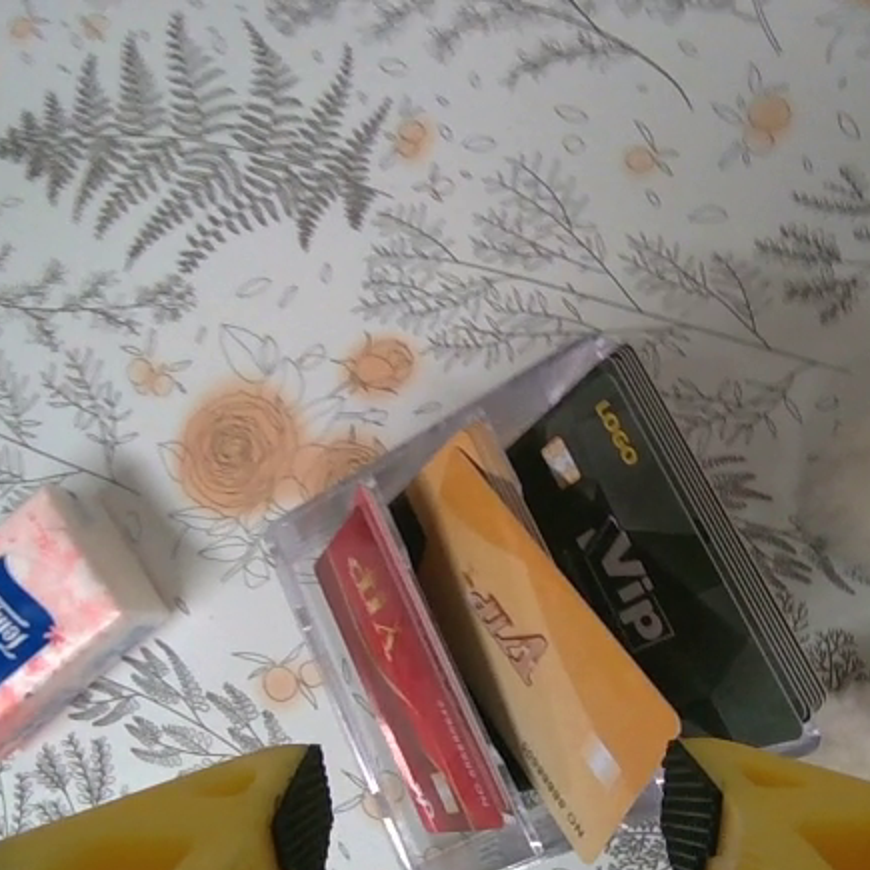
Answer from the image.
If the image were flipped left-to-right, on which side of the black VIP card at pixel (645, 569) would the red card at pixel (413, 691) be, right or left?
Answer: right
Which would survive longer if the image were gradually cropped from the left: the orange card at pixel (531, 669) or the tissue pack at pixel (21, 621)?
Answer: the orange card
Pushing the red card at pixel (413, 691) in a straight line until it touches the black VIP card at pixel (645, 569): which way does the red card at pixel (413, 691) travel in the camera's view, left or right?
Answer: right
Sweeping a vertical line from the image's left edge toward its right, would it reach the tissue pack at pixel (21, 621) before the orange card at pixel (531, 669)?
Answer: yes
